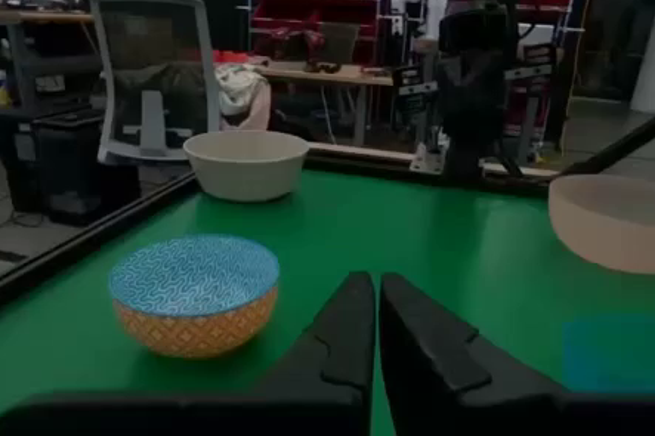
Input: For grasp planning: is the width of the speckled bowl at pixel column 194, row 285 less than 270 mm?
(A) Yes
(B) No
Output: (A)
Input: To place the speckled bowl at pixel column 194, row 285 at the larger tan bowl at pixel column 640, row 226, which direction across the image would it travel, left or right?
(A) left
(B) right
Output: (B)
